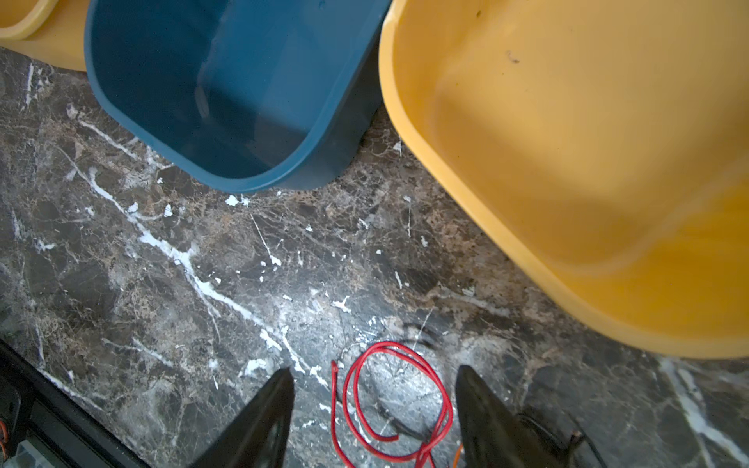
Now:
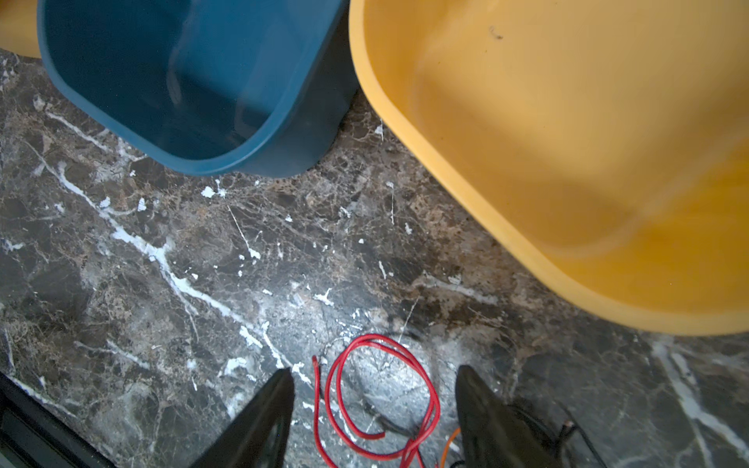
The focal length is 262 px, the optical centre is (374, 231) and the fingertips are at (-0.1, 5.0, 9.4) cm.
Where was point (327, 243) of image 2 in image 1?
[345, 253]
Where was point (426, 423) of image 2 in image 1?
[439, 427]
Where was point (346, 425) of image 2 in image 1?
[361, 427]
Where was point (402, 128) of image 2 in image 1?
[419, 147]
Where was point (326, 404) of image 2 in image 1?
[343, 406]
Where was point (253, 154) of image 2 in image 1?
[288, 174]
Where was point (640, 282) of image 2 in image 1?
[647, 304]
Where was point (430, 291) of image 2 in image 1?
[444, 301]
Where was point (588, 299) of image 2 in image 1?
[595, 318]
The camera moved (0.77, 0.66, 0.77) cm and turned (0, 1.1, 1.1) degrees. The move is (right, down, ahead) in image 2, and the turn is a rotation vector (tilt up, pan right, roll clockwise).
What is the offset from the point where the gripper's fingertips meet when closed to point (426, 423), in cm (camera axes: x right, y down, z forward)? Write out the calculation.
Same point in image 1: (439, 427)
Lens distortion: small
Without the rotation = (439, 427) rotated by (0, -1.1, -1.1) degrees = (437, 425)
Disparity in x = 437 − 426 = 11 px
Pixels from centre = 437 − 374 = 63 px
Depth = (focal length × move right − pixels from centre × move ahead) / disparity = (262 × 0.77 − 63 × 0.77) / 11 = (201.74 − 48.51) / 11 = 153.23 / 11 = 13.9 cm
Right of the camera ≈ 2.8 cm
Down from the camera ≈ 9.5 cm
From the fingertips = (right, down, depth) − fingertips = (2.8, 9.5, 13.9) − (-0.1, 5.0, 9.4) = (2.9, 4.5, 4.5) cm
Is that point where the fingertips would close? no
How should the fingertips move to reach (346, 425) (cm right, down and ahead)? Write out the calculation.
Same point in image 1: (361, 427)
Lens distortion: small
Without the rotation = (361, 427) rotated by (0, -1.1, -1.1) degrees = (360, 427)
Disparity in x = 360 − 346 = 14 px
Pixels from centre = 360 − 374 = -14 px
Depth = (focal length × move right − pixels from centre × move ahead) / disparity = (262 × 0.77 − (-14) × 0.77) / 14 = (201.74 − (-10.78)) / 14 = 212.52 / 14 = 15.2 cm
Right of the camera ≈ -1.6 cm
Down from the camera ≈ 10.5 cm
From the fingertips = (right, down, depth) − fingertips = (-1.6, 10.5, 15.2) − (-0.1, 5.0, 9.4) = (-1.5, 5.5, 5.8) cm
Is that point where the fingertips would close? no
